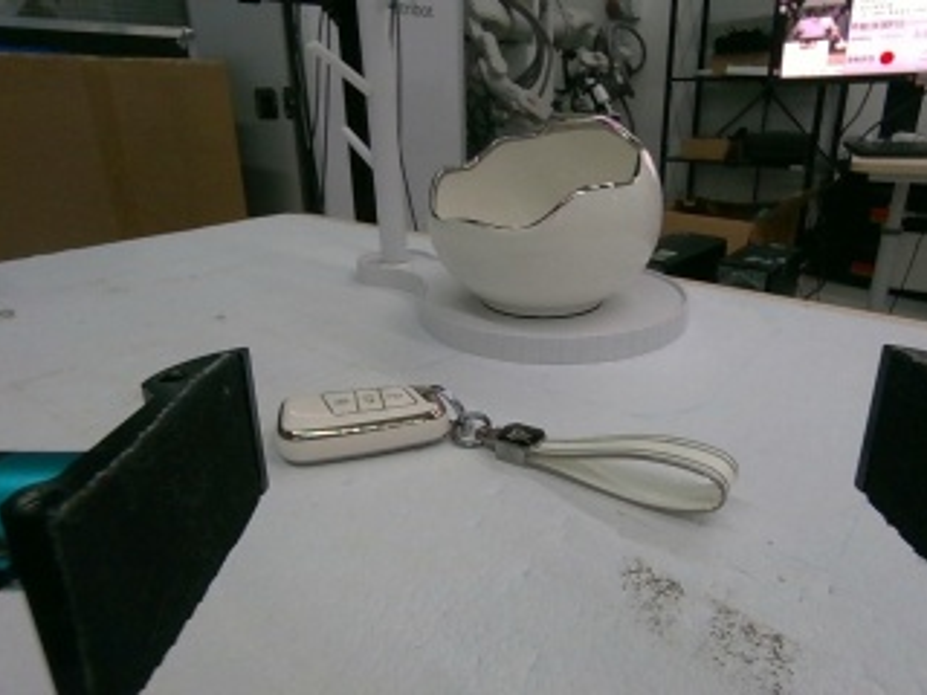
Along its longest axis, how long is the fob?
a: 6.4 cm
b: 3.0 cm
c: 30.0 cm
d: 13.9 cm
a
